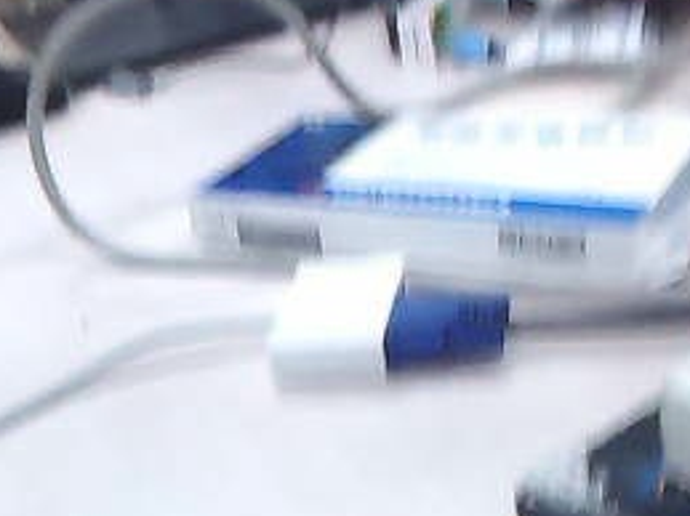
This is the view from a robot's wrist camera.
How far does the camera sit from the spot at pixel [528, 211]?
=> 44.2 cm.
Camera distance of the spot at pixel [83, 261]?
=> 52.5 cm from the camera.
i need the depth for the spot at pixel [259, 275]
=> Roughly 48.5 cm from the viewpoint.
the depth at the spot at pixel [683, 134]?
=> 48.0 cm from the camera.
How far off is the spot at pixel [345, 158] from whoever took this picture?
=> It's about 52.0 cm away.
How far is the spot at pixel [345, 341] from me, looking through this camera?
=> Close to 39.5 cm.
Distance of the spot at pixel [235, 176] from the lens?
=> The depth is 52.4 cm.
